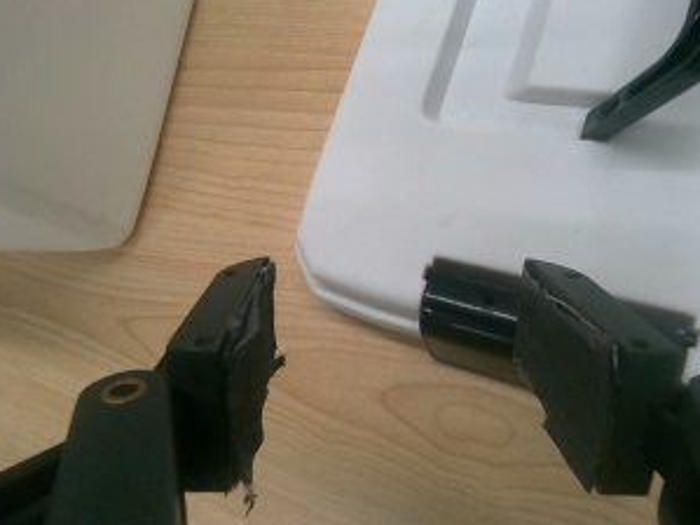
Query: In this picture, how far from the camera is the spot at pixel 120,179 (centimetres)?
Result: 22.7 centimetres
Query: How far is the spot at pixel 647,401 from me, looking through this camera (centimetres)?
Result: 6.9 centimetres
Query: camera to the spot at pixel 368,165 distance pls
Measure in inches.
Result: 6.7 inches
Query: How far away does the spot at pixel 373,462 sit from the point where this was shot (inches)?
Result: 6.8 inches
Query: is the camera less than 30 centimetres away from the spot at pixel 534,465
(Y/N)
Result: Y
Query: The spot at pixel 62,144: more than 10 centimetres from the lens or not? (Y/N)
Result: Y
